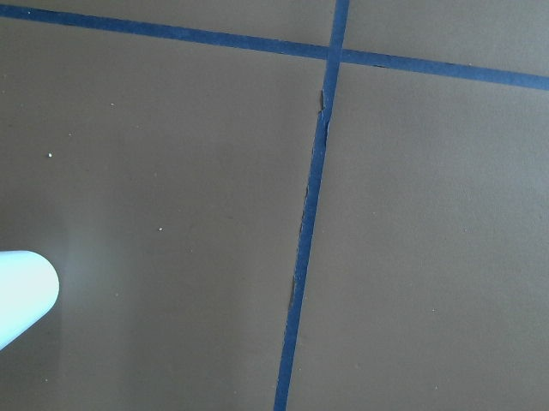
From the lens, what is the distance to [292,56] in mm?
309

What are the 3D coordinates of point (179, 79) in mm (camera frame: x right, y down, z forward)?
(-76, -99, 313)

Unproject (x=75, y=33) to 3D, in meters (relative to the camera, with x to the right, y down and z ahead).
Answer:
(-0.158, -0.135, 0.313)

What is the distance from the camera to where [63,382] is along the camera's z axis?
33.1cm

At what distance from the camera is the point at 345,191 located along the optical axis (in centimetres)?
31.4

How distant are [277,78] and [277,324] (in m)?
0.197

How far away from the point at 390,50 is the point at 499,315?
0.227 metres

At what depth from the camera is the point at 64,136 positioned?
0.319 m

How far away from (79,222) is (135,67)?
0.133 meters

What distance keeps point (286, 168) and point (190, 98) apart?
93mm

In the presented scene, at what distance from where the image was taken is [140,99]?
0.315m

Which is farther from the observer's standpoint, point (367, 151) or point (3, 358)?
point (3, 358)

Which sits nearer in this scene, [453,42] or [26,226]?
[453,42]

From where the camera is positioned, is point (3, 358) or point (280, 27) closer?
point (280, 27)

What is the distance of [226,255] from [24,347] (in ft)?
0.615

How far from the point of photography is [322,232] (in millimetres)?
316

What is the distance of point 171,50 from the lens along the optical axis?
31.2 cm

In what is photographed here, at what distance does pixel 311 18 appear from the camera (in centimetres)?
30.6

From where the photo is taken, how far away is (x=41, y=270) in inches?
11.97

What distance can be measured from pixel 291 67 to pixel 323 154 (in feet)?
0.238

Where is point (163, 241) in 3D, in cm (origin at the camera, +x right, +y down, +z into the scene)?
(-9.1, 3.0, 32.1)
